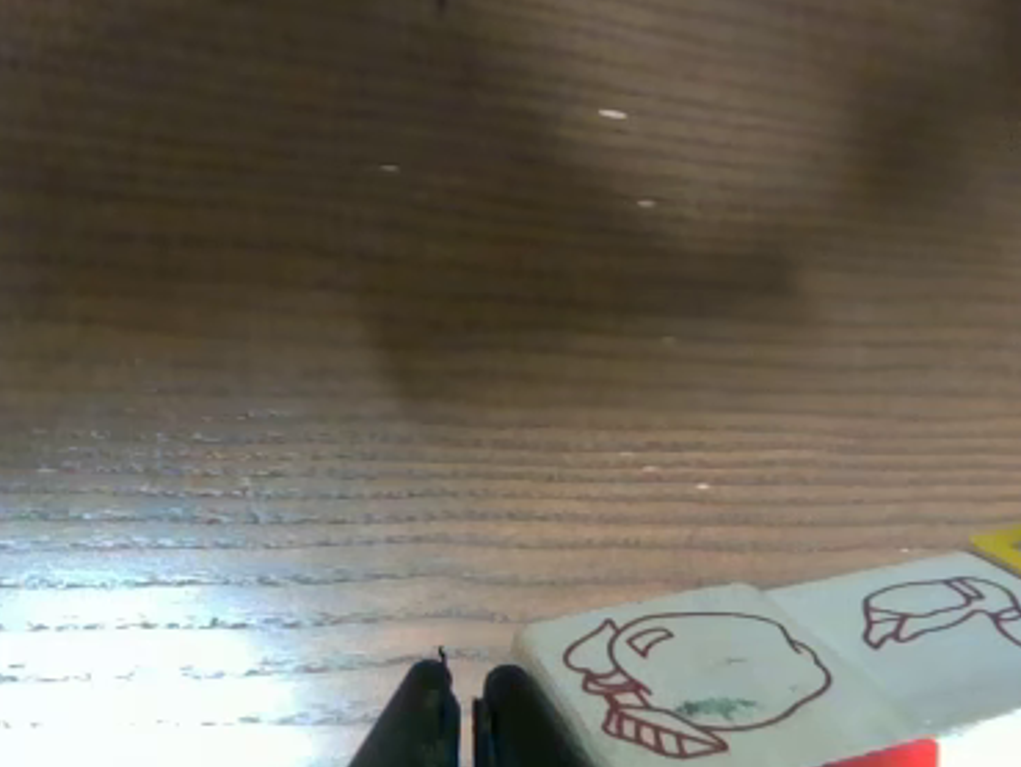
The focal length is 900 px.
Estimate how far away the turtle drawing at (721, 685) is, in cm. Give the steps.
Real size: about 2.3 cm
Opposite edges: (583, 685), (829, 685)
Apparent size = 829 - 583 = 246 px
Depth = focal length * real size / apparent size = 900 * 2.3 / 246 = 8.4 cm
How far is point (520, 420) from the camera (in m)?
0.168
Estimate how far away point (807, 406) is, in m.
0.191
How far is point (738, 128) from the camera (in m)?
0.176
